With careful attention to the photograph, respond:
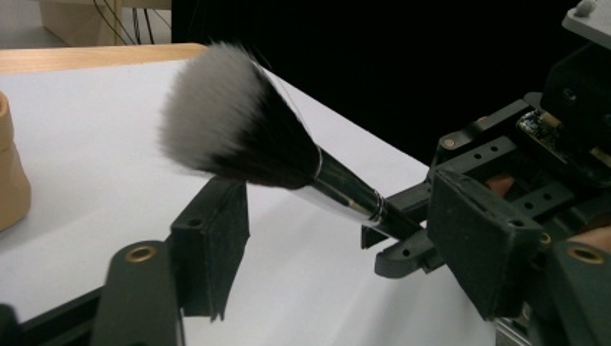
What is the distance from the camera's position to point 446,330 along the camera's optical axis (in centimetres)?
24.7

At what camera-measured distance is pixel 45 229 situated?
201 millimetres

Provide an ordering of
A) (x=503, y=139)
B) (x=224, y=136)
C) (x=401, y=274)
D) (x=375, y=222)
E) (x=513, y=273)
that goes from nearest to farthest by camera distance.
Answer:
(x=224, y=136) → (x=513, y=273) → (x=375, y=222) → (x=401, y=274) → (x=503, y=139)

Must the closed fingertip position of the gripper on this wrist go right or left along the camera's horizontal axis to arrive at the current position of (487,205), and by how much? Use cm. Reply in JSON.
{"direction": "right", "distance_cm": 3.6}

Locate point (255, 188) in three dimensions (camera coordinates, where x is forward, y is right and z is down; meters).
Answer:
(0.304, -0.049, 0.014)

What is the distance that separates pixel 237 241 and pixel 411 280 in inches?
9.13

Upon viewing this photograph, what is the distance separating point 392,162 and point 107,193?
344mm

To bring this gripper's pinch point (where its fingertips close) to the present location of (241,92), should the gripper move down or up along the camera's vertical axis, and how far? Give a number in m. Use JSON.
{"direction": "up", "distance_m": 0.021}

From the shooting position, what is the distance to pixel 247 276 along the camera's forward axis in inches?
8.89

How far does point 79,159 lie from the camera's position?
0.838 feet

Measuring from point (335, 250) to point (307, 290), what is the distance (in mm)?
52

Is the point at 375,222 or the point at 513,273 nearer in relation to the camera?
the point at 513,273

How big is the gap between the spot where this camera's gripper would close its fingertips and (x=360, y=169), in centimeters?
29.1

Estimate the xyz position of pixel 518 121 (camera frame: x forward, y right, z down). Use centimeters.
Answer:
(16.1, 11.0, -2.7)

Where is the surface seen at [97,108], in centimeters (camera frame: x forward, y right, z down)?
(31.4, -21.1, -6.5)

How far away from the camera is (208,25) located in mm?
1354

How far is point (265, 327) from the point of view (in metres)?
0.20

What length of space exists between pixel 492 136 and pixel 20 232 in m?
0.29

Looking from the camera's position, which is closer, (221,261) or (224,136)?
(224,136)

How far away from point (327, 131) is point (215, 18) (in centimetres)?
116.6

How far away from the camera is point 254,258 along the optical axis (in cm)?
23.9

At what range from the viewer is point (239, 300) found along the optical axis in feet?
0.69

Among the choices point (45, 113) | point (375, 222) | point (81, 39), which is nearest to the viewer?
point (375, 222)

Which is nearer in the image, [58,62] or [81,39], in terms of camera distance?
[58,62]

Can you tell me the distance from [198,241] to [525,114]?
0.575 ft

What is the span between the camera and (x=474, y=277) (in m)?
0.08

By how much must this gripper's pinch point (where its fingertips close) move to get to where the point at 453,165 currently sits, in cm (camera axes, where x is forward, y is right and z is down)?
(4.3, 6.4, -1.2)
